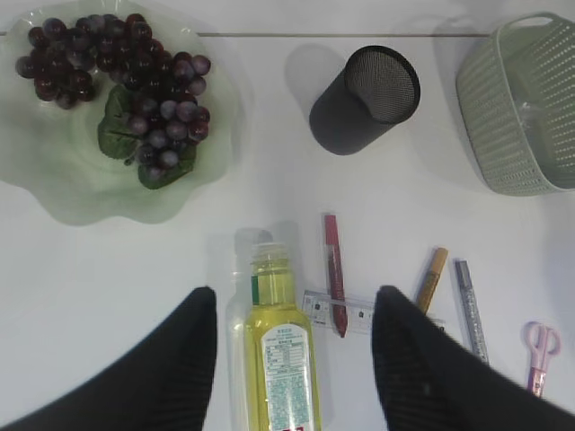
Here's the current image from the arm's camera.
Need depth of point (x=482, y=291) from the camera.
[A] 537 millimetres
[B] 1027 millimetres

[A]

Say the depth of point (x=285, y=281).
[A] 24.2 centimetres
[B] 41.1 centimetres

[B]

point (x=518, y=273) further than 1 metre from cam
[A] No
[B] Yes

[A]

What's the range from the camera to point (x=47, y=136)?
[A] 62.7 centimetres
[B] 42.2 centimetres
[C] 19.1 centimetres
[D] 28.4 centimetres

[B]

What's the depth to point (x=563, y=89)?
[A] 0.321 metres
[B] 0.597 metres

[B]

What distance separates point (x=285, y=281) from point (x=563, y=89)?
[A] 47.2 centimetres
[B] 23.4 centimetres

[A]

